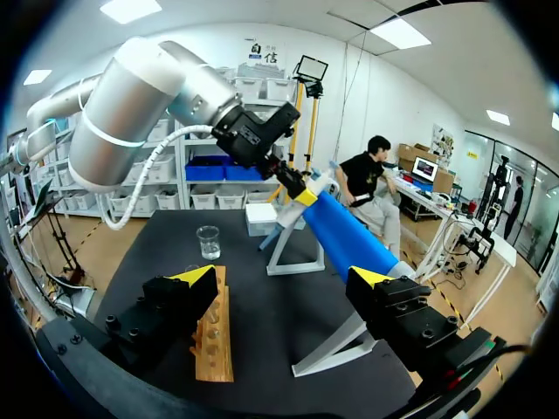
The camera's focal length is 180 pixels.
Depth check: which is nearer the camera, the point at (429, 271) or the point at (137, 211)?
A. the point at (429, 271) B. the point at (137, 211)
A
In terms of distance from the camera, does the point at (383, 229) exceed the point at (232, 358)?
A. No B. Yes
B
Need to know if the point at (423, 175) is further from the camera than the point at (325, 113).
A. No B. Yes
A
Estimate how far from the lens the point at (209, 210) is.
A. 1.56 metres B. 0.76 metres
B
In three-dimensional space, how far apart are the point at (232, 358) and the point at (137, 211)?
A. 1.08 metres B. 10.42 metres C. 4.89 metres D. 2.29 metres
D
